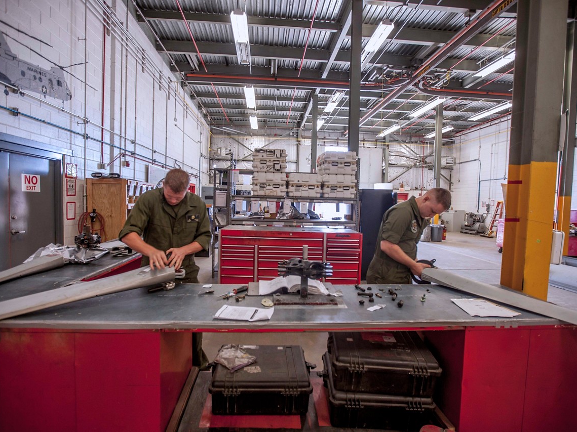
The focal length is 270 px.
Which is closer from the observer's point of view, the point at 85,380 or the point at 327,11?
the point at 85,380

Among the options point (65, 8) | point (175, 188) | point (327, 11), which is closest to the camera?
point (175, 188)

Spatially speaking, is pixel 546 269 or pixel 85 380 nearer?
pixel 85 380

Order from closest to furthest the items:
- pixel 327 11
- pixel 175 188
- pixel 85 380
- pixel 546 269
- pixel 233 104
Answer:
pixel 85 380, pixel 175 188, pixel 546 269, pixel 327 11, pixel 233 104

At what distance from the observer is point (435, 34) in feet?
19.1

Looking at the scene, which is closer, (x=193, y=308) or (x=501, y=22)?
(x=193, y=308)

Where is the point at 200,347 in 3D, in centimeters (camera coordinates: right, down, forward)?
(-69, 105, 215)

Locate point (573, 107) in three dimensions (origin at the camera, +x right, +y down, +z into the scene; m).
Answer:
(5.46, -2.08, 5.01)

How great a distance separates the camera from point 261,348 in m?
1.82

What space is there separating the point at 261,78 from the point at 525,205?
6483 millimetres

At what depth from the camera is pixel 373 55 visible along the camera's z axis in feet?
21.1

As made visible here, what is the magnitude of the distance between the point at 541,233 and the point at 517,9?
223 centimetres

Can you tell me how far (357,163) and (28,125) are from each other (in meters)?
4.41

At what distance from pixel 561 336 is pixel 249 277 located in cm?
329

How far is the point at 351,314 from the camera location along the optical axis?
1.46 meters

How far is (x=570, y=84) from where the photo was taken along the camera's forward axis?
15.6 ft

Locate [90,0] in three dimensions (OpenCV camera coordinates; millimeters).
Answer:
(-2798, -3058, 3853)

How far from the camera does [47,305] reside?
132cm

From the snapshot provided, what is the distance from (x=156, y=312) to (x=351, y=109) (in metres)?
5.02

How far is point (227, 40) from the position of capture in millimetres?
6342

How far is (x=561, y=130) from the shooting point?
93.8 inches

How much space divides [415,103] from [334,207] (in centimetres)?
488

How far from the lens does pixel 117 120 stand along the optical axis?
4.80 meters
